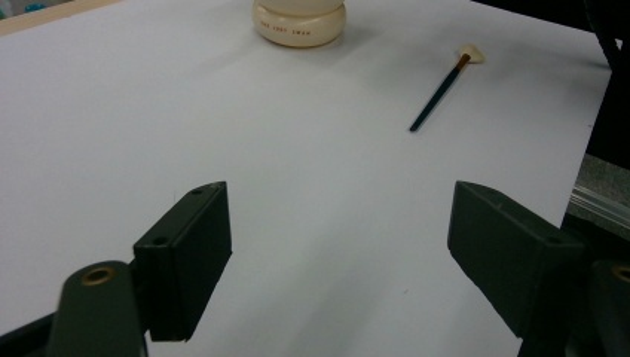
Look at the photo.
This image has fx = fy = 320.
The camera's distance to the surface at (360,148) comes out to 24.9 centimeters.
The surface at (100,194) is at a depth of 20.0 centimeters.
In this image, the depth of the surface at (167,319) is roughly 7.1 centimeters.
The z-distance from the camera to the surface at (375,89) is 30.3 centimeters.
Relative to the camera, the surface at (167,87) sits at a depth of 27.9 centimeters.
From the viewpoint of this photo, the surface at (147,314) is 7.0 centimeters away.
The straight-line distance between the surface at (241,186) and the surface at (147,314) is 14.7 centimeters.
